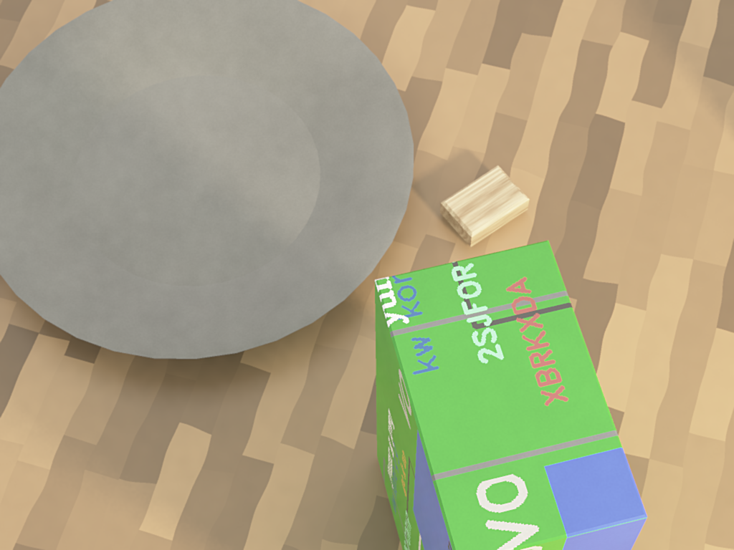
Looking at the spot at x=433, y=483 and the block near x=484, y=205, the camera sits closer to the spot at x=433, y=483.
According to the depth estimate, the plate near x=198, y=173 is 686 millimetres from the camera.
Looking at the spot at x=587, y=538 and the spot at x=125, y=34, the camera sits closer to the spot at x=587, y=538.
